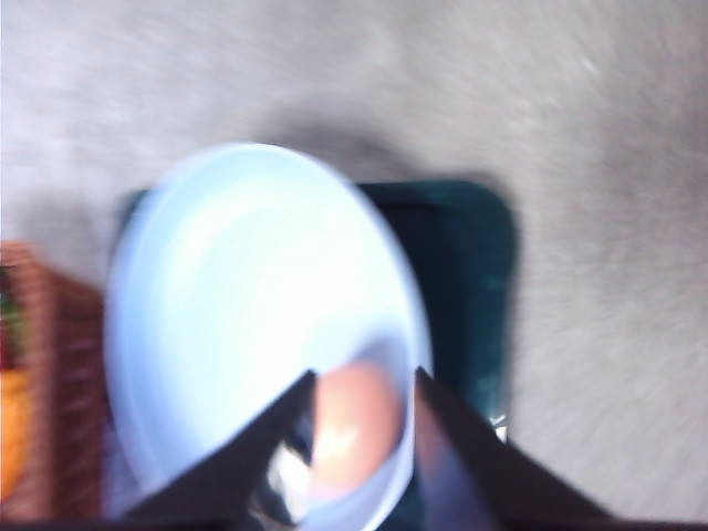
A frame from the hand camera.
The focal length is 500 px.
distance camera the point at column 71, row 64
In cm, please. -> I'd estimate 39.3 cm.
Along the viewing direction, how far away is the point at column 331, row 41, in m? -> Roughly 0.245 m from the viewpoint.
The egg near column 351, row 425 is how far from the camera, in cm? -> I'd estimate 18.9 cm.
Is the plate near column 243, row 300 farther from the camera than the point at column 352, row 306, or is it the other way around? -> the plate near column 243, row 300
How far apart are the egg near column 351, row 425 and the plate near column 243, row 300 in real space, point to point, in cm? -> It comes to 10.8 cm.
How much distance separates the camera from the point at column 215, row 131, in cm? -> Somewhere near 29.5 cm.
